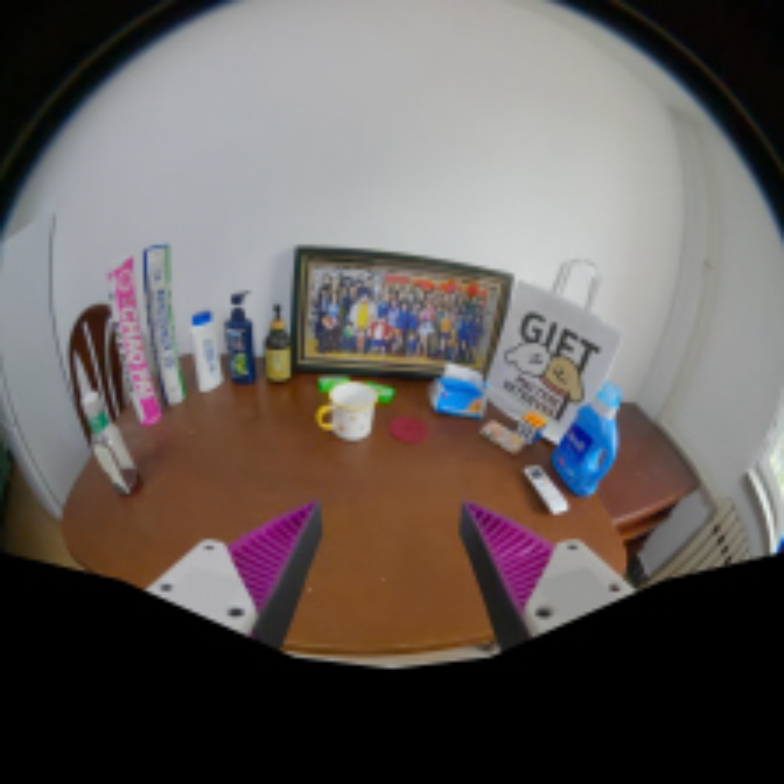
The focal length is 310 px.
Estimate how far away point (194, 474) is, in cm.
46.6
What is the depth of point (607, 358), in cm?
55.2
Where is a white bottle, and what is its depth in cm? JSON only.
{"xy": [204, 337], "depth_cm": 62.2}
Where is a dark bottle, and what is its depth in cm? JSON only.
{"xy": [278, 348], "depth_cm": 70.9}
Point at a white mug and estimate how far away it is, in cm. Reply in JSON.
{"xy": [351, 407], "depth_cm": 57.6}
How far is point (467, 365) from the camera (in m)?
0.893
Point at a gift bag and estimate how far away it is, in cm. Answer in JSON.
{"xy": [554, 355], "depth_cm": 65.5}
